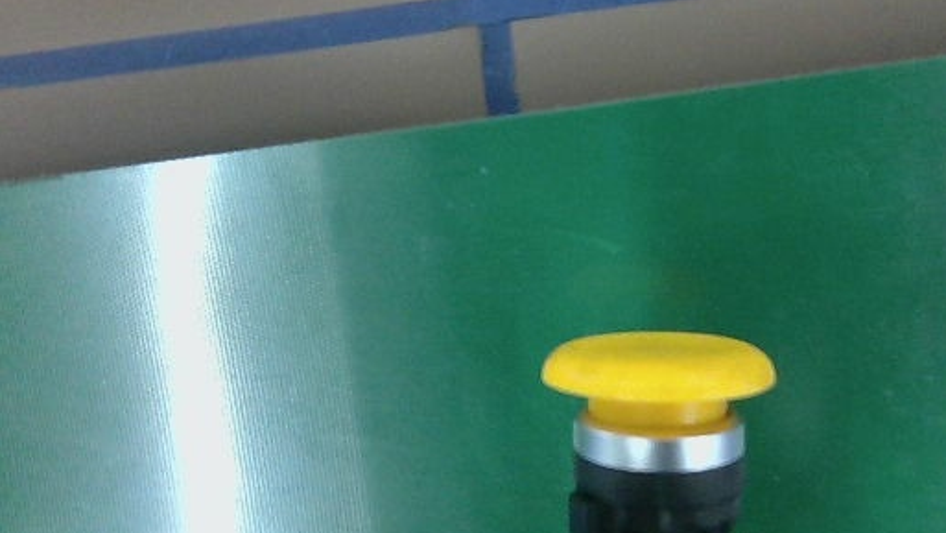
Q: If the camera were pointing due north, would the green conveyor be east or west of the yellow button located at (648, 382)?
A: west
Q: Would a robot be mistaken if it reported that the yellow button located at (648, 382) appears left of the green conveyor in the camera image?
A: yes
